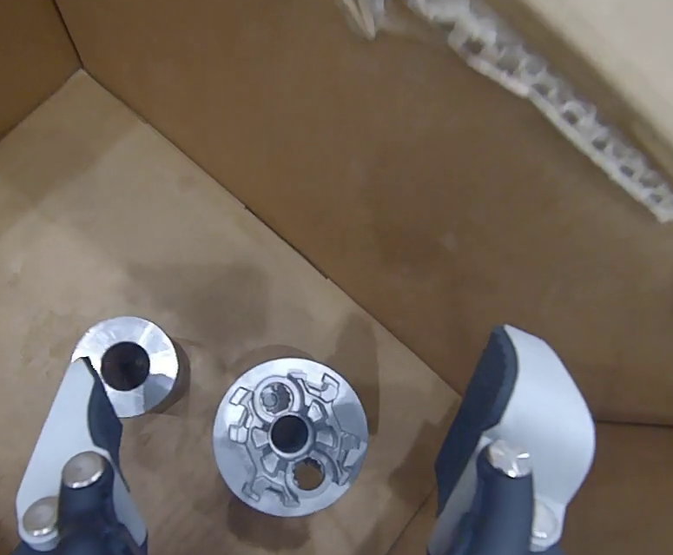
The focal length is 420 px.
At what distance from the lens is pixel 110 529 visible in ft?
0.223

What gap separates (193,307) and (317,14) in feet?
0.482

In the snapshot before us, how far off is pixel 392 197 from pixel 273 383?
0.269ft

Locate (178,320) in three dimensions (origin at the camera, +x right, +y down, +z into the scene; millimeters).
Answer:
(-80, 23, 203)

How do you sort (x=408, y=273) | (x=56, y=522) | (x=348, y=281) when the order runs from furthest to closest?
(x=348, y=281) > (x=408, y=273) > (x=56, y=522)

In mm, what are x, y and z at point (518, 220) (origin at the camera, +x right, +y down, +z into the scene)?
(47, -14, 113)

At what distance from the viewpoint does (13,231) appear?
0.195m

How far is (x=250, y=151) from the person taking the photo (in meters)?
0.176

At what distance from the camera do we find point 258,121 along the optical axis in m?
0.154

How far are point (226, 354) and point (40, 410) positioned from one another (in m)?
0.089

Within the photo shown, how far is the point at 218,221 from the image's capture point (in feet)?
0.722

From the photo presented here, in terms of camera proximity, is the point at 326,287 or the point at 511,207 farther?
the point at 326,287

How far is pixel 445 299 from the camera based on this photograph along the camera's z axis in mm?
167

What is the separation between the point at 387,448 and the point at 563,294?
0.421ft

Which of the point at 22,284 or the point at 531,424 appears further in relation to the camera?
the point at 22,284

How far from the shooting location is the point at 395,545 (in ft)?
0.658

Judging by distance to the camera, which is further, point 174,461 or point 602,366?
point 174,461

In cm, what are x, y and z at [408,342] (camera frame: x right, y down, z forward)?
(3.6, 3.7, 22.2)

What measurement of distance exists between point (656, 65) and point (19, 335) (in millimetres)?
245

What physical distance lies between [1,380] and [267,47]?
0.609 feet

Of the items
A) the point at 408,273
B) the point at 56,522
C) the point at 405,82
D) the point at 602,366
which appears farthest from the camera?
the point at 408,273

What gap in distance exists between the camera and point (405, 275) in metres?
0.173

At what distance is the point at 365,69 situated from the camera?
0.352ft
